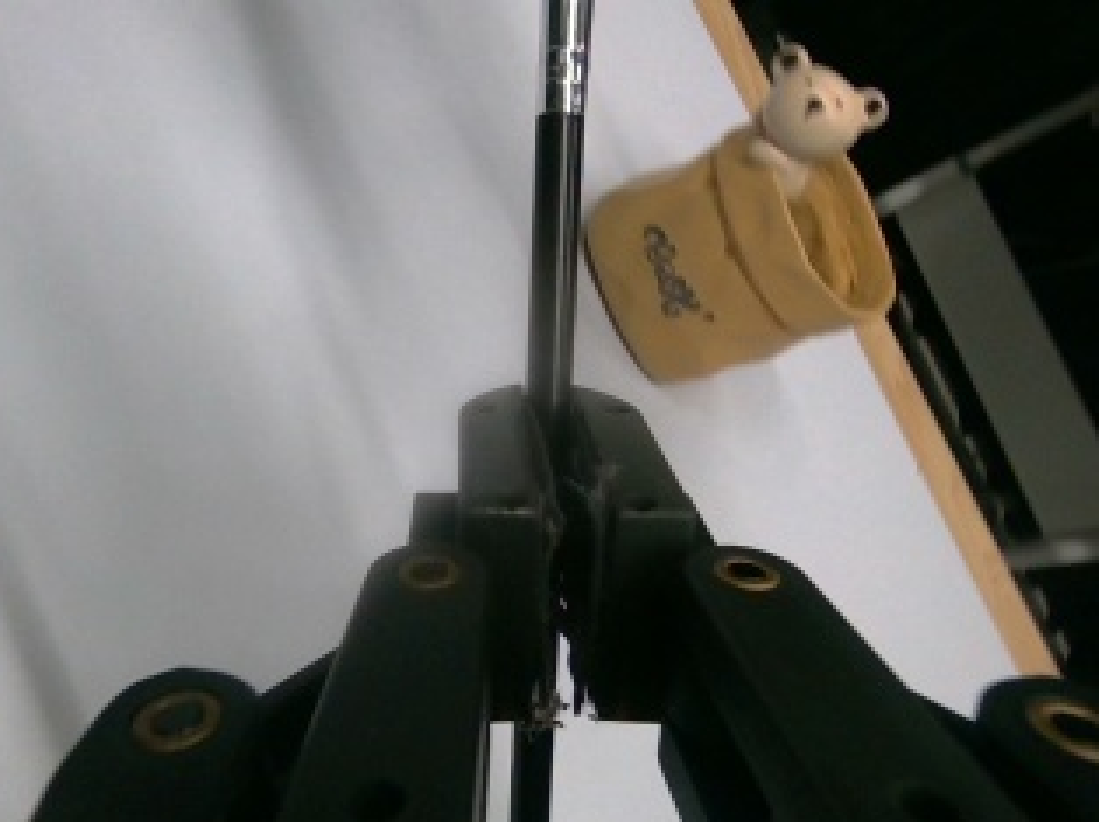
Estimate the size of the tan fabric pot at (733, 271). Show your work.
Actual span ≈ 9.9 cm
Edges: (602, 297), (866, 203)
Span in the image = √((866 − 602)² + (297 − 203)²) = 280 px
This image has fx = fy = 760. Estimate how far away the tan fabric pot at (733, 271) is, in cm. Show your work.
Distance = focal length × actual span / span in the image = 760 × 9.9 / 280 = 26.9 cm
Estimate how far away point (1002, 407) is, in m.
1.50
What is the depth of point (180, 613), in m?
0.17
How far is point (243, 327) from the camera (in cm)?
19.8
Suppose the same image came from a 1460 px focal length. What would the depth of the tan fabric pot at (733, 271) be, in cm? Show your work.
Distance = focal length × actual span / span in the image = 1460 × 9.9 / 280 = 51.6 cm
